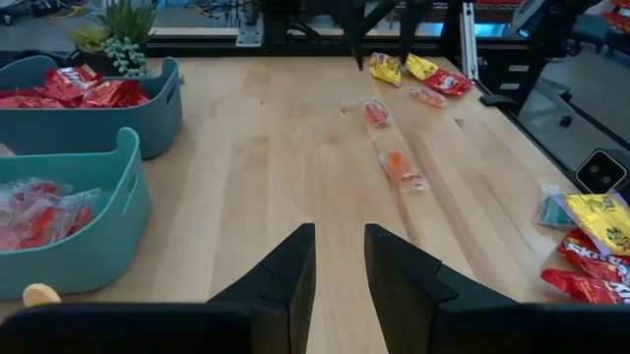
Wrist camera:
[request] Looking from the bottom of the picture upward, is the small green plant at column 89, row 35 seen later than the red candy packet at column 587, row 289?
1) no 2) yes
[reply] 2) yes
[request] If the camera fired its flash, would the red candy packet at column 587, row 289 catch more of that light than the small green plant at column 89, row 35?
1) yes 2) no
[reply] 1) yes
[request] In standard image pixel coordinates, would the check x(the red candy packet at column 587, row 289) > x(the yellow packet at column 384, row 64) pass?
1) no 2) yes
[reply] 2) yes
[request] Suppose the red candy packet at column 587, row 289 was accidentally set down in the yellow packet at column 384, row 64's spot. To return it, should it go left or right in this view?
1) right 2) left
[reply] 1) right
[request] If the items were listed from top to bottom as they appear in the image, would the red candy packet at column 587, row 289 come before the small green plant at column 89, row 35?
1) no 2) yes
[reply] 1) no
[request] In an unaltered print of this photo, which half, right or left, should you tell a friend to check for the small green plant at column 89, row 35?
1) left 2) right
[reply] 1) left
